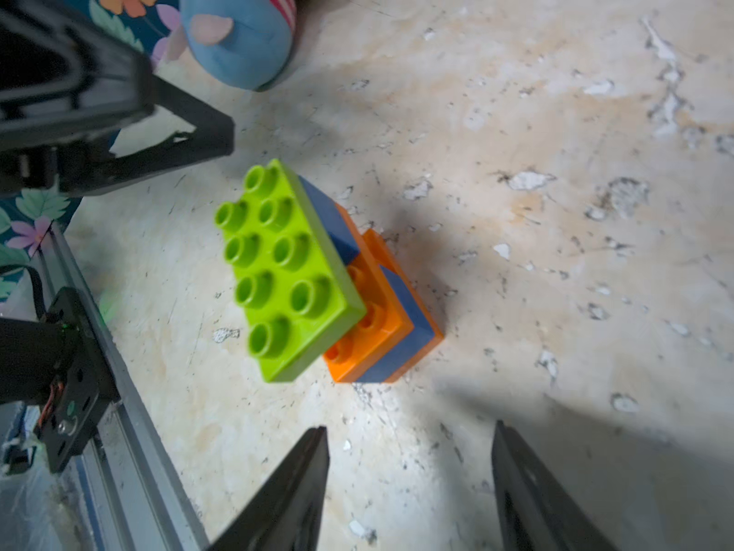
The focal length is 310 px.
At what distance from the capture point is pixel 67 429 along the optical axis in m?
0.264

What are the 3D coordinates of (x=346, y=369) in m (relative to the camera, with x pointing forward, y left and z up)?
(0.103, 0.006, -0.029)

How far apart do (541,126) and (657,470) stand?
4.77 inches

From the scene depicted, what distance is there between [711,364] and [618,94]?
0.096m

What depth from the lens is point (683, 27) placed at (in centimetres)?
10.5

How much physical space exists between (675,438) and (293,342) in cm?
11.0

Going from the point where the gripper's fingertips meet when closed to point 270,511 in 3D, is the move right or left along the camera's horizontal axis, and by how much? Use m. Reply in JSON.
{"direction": "left", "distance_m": 0.030}

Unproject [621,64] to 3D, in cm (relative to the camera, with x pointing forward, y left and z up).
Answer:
(11.4, -10.3, 8.0)

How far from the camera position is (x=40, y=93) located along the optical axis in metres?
0.079

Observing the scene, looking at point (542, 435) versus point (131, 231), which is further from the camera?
point (131, 231)

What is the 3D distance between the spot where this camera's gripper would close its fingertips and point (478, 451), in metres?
0.034

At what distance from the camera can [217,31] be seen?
22.5 cm

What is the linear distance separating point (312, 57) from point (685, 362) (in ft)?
0.904

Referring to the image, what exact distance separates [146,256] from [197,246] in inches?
3.11

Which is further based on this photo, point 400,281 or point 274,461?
point 274,461

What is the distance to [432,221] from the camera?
5.65 inches

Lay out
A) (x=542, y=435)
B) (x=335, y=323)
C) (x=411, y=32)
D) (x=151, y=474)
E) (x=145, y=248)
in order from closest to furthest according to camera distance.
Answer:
(x=335, y=323)
(x=542, y=435)
(x=411, y=32)
(x=151, y=474)
(x=145, y=248)

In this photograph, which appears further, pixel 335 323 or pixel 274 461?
pixel 274 461

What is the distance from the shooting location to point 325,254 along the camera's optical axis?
0.279 feet

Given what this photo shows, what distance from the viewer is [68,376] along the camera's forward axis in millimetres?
290

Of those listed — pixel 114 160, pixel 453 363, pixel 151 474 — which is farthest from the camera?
pixel 151 474

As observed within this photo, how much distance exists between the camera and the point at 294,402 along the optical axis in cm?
16.1

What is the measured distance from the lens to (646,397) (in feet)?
0.283

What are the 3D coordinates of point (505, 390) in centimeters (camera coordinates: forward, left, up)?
(10.8, -5.1, -3.9)

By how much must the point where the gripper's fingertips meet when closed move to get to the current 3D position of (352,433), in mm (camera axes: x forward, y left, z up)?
(43, 16, -16)

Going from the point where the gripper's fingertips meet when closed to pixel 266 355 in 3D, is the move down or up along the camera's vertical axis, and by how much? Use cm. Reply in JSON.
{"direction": "up", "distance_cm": 3.1}

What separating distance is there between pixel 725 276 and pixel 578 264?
0.038m
